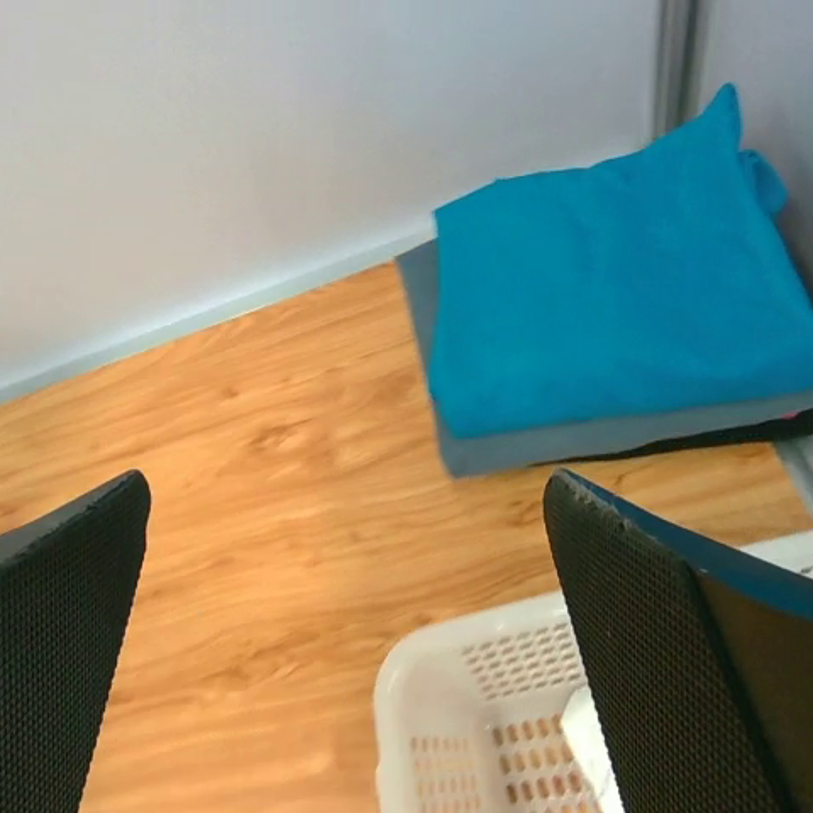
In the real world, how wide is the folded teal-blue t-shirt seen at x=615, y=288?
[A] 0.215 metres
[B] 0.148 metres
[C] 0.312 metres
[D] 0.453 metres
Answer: [A]
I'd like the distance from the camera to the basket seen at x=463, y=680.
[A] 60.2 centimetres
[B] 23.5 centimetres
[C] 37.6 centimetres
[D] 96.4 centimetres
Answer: [C]
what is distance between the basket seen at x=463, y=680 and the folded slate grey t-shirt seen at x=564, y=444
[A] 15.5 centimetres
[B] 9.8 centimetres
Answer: [A]
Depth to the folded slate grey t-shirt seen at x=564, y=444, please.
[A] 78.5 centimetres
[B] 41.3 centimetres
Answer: [B]
